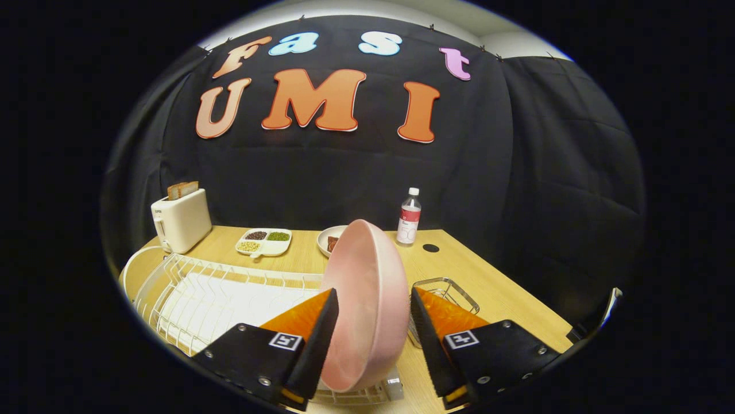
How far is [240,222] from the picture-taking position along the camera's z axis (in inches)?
24.20

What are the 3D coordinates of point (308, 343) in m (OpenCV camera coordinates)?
(-0.031, 0.073, 0.068)

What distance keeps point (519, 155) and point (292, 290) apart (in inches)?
40.56

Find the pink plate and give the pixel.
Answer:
[367,299]

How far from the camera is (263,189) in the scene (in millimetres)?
597

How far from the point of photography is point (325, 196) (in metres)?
0.654

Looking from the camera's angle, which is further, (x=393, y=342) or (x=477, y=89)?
(x=477, y=89)

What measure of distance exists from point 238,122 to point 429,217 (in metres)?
0.880

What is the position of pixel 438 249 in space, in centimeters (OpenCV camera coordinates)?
(21.2, 12.4, 55.1)

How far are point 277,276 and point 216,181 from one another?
586 millimetres

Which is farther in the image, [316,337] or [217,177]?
[217,177]

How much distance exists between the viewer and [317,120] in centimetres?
55.2

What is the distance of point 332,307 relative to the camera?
122mm

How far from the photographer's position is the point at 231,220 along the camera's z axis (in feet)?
1.979

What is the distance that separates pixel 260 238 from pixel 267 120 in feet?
1.518

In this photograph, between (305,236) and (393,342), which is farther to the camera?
(305,236)

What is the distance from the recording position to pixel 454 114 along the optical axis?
2.046 ft

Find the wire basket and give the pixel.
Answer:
[447,290]

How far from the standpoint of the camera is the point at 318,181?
2.070 ft

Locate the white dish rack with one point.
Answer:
(189,299)
